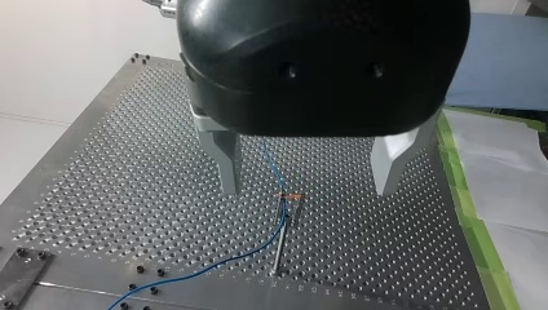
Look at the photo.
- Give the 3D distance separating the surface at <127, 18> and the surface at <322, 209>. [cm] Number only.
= 120.8
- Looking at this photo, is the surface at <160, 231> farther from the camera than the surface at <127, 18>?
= no
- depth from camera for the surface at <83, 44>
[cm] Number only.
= 159.2
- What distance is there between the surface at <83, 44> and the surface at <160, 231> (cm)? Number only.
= 128.0
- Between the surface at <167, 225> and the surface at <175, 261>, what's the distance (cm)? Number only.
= 7.5
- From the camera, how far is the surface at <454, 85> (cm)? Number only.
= 113.7
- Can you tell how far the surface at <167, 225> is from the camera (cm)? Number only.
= 64.6
